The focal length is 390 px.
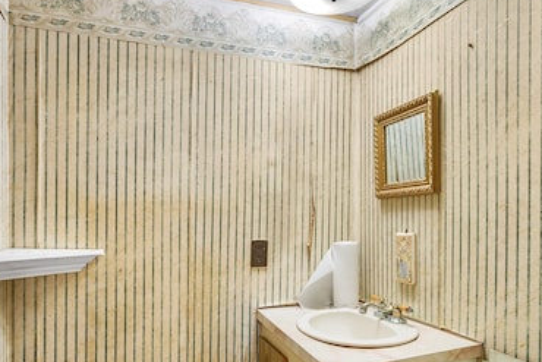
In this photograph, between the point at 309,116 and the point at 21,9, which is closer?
the point at 21,9

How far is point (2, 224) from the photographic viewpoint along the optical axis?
1498 mm

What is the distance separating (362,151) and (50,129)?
144 cm

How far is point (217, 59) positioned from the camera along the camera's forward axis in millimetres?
1904

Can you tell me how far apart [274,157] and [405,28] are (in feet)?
2.67

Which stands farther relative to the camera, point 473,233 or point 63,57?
point 63,57

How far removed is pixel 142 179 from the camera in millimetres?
1750

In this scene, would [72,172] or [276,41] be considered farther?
[276,41]

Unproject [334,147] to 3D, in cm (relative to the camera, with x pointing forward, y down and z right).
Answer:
(206, -17, 34)

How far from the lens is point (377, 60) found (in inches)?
77.7

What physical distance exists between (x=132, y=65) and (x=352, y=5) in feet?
3.20

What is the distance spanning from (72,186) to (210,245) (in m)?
0.63

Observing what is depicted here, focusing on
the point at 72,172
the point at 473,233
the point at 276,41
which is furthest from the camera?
the point at 276,41

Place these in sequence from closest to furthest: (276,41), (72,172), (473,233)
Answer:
(473,233) < (72,172) < (276,41)

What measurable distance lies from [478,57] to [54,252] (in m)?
1.70

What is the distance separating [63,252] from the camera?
1.52 m

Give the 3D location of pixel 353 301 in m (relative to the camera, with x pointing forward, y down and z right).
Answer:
(1.80, 0.58, 0.40)

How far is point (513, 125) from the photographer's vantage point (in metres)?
1.23

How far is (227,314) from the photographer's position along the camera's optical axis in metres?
1.80

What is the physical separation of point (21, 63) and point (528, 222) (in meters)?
1.93

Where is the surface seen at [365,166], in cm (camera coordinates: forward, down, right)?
(201, -7, 49)

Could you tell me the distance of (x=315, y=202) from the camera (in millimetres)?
1991

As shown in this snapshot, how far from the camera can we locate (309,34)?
2062 mm
